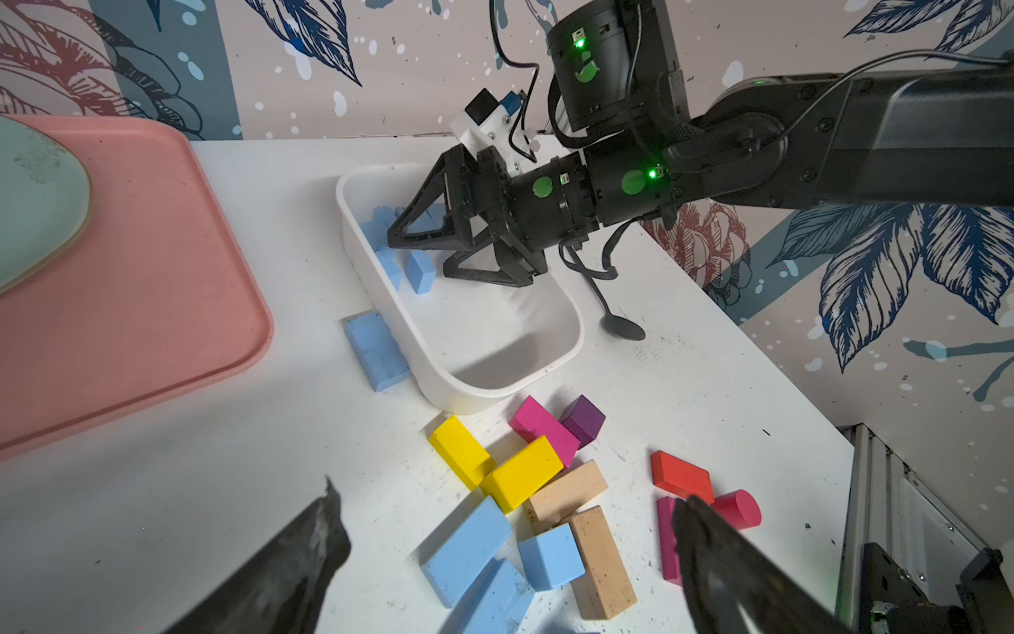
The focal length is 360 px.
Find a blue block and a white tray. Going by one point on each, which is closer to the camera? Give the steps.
Blue block: at (456, 564), depth ≈ 22.9 cm
White tray: at (484, 337), depth ≈ 35.9 cm
Compare the depths: 22.9 < 35.9
Answer: blue block
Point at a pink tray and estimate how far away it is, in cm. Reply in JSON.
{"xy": [139, 320], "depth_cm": 24.5}
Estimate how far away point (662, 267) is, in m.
0.600
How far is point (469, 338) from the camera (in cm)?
35.2
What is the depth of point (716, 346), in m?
0.526
